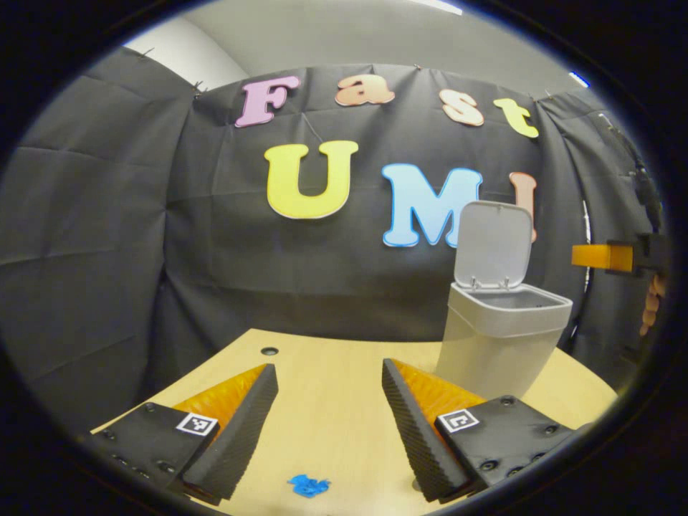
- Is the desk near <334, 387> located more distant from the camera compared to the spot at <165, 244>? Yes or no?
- no
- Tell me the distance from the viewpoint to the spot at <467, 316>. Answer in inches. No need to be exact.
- 14 inches
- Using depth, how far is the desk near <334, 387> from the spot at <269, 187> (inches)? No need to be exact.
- 31 inches
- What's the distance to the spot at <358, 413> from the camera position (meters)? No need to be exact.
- 0.40 meters
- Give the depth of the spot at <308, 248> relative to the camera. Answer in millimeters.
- 810 millimeters
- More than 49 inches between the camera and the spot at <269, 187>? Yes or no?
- no
